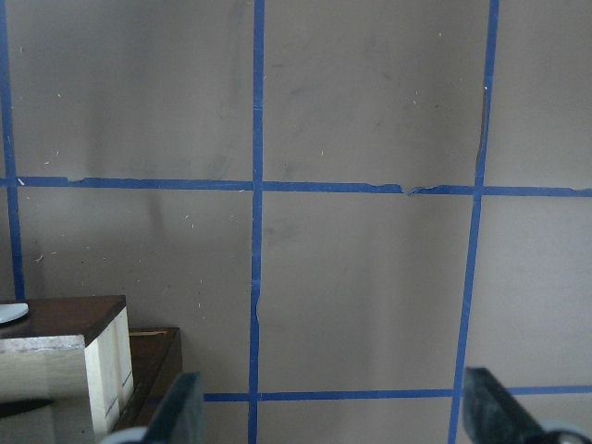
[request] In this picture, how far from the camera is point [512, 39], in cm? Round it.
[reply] 44
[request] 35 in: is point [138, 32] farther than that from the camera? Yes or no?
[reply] no
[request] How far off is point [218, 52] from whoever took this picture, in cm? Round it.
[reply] 42
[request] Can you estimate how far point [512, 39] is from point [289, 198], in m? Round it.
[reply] 0.28
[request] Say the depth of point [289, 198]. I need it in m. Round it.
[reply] 0.45
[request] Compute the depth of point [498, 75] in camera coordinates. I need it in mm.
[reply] 443
